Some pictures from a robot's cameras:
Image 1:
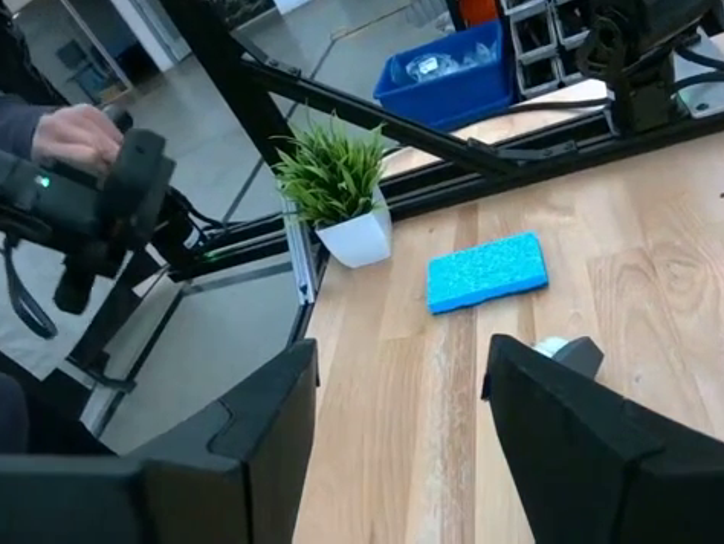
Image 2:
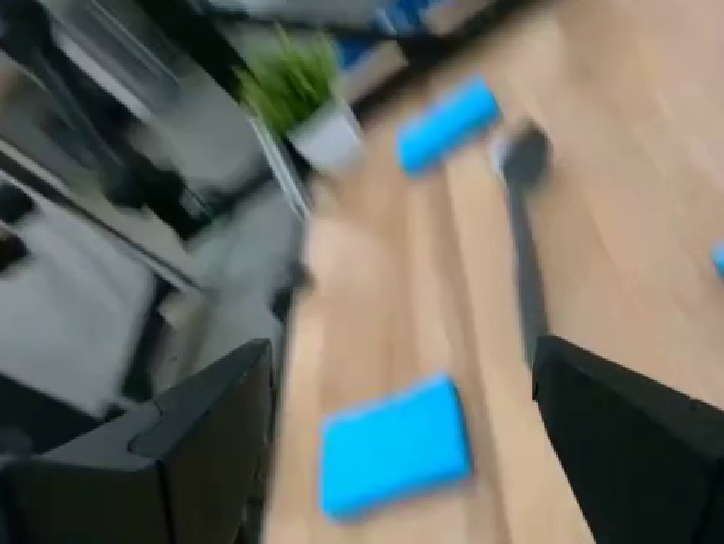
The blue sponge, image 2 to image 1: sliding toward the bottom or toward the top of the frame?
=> toward the top
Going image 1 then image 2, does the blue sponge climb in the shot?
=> no
